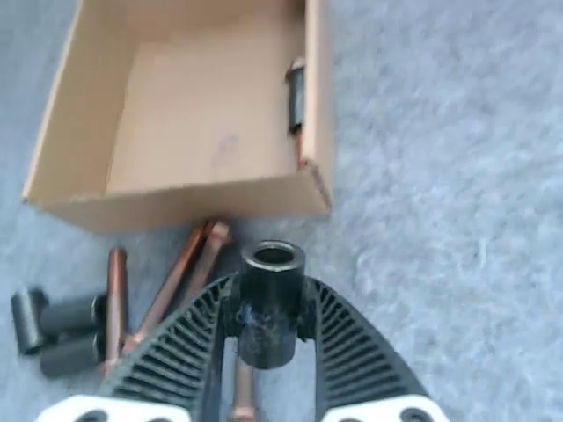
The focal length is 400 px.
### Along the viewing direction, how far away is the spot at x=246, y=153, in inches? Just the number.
9.3

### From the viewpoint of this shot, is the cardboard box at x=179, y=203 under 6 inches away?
no

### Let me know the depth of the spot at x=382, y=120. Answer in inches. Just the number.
8.7

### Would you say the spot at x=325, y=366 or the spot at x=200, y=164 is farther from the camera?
spot at x=200, y=164

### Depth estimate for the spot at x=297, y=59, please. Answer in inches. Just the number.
9.9

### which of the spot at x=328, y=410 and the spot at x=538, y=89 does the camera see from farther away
spot at x=538, y=89

